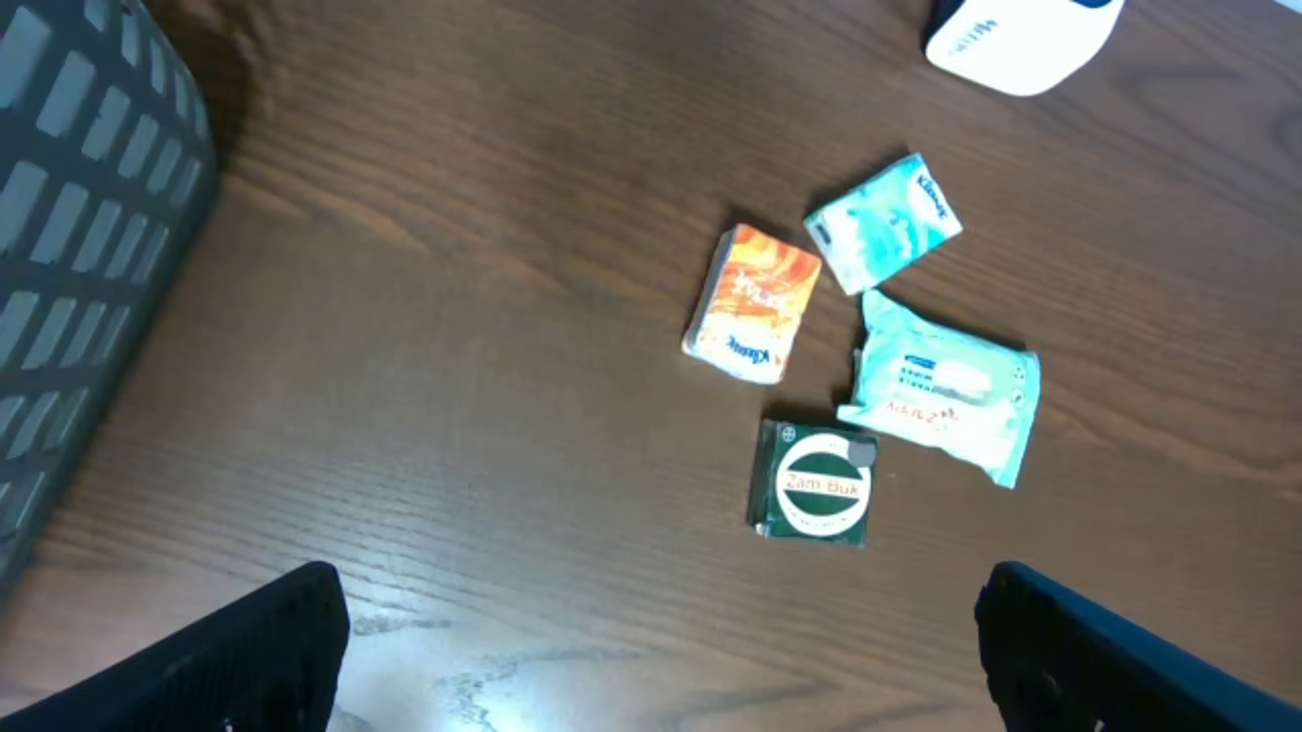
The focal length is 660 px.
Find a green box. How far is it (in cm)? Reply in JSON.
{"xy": [816, 460], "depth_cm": 35.9}
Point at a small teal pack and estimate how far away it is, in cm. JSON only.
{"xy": [888, 222], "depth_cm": 36.8}
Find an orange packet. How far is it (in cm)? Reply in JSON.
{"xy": [739, 338], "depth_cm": 34.9}
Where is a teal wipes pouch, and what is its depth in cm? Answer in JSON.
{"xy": [947, 387], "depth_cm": 36.9}
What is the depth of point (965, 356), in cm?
37.2
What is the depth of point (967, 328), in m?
0.411
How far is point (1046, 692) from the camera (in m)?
0.076
